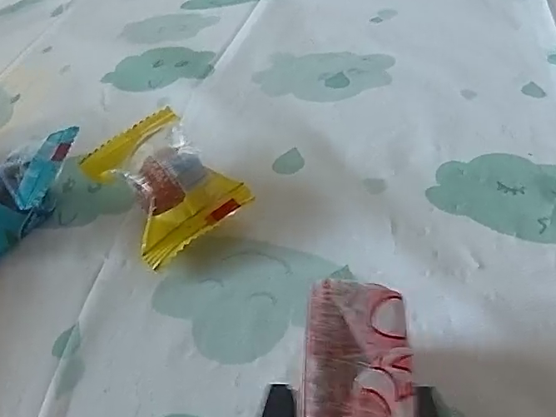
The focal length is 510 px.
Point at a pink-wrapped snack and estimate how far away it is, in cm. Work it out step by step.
Location: (355, 404)
Opposite edges: (299, 399), (414, 399)
Span in the image = 414 - 299 = 115 px
Actual span ≈ 2.4 cm
Depth = focal length · actual span / span in the image = 510 · 2.4 / 115 = 10.6 cm
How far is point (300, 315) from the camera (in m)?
0.150
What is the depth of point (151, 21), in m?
0.286
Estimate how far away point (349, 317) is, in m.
0.113
